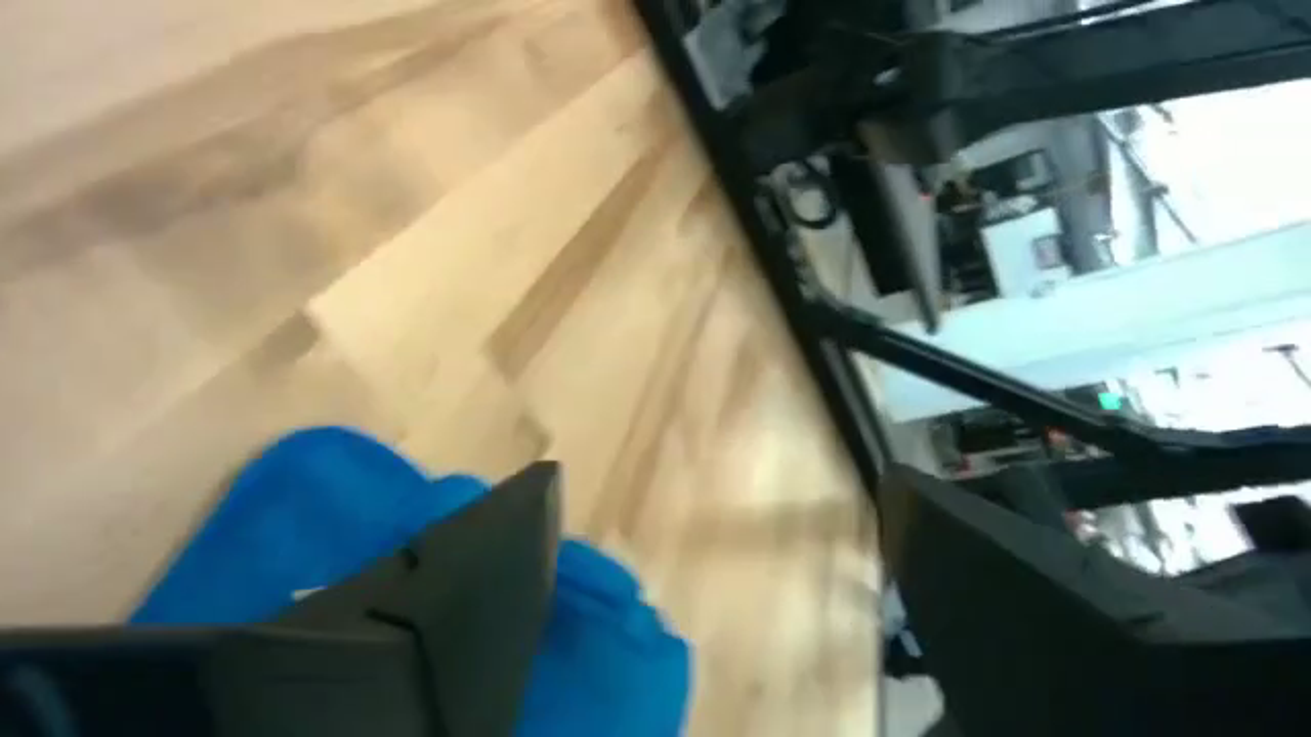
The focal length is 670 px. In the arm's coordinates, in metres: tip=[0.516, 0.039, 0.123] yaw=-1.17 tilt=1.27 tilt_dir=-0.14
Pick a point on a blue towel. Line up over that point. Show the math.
Blue towel: at (330, 502)
Spot straight below the gripper: (321, 589)
Error right in the image ≈ -0.006 m
Error up in the image ≈ 0.019 m
Image right, in the arm's axes = (cos(yaw), sin(yaw)) = (cos(-1.17), sin(-1.17)) = (0.390, -0.921)
Image up, in the arm's axes = (-sin(yaw), cos(yaw)) = (0.921, 0.390)
Move = error right × image right + error up × image up = -0.006 × (0.390, -0.921) + 0.019 × (0.921, 0.390) = (0.015, 0.013) m
Goal = tip + move = (0.516, 0.039) + (0.015, 0.013) = (0.531, 0.052) m
Length of the move = √(0.015² + 0.013²) = 0.01985 m
Lined up to begin with (within 0.02 m)? 0.01985 < 0.02, so yes
